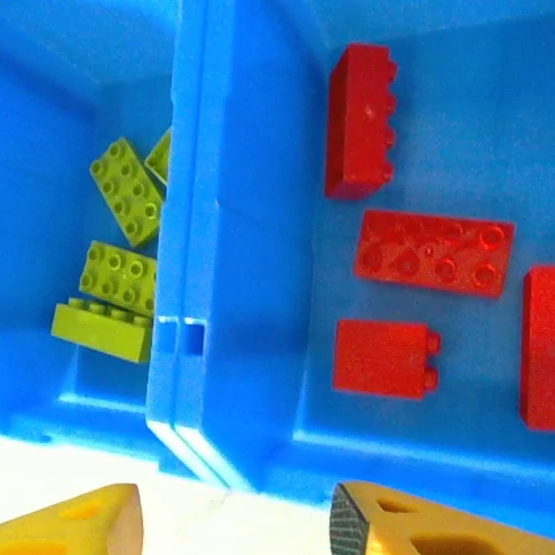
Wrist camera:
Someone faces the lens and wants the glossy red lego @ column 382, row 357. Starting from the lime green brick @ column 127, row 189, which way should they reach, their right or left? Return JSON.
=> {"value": "left"}
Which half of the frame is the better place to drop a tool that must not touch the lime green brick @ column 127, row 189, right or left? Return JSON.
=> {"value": "right"}
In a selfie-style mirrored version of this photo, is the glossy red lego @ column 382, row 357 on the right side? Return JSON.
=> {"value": "no"}
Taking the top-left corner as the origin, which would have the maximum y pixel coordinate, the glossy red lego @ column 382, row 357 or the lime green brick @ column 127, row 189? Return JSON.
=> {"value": "the glossy red lego"}
